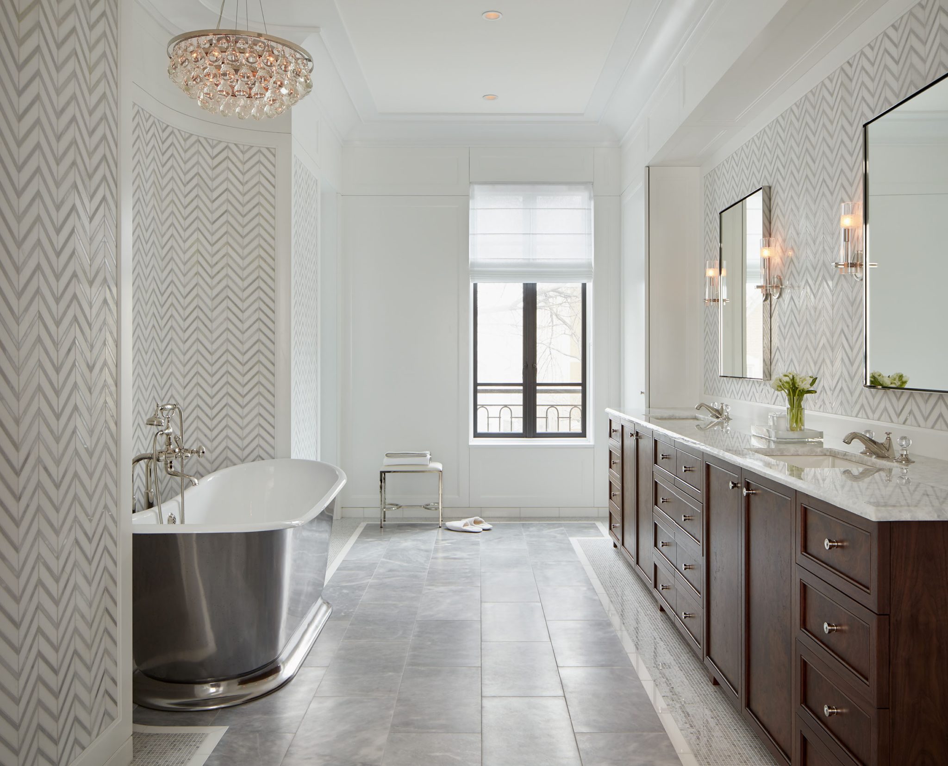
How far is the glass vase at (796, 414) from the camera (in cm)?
258.6
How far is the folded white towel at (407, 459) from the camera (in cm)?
505.1
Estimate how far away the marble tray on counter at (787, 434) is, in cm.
257.2
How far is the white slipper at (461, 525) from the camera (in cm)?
498.4
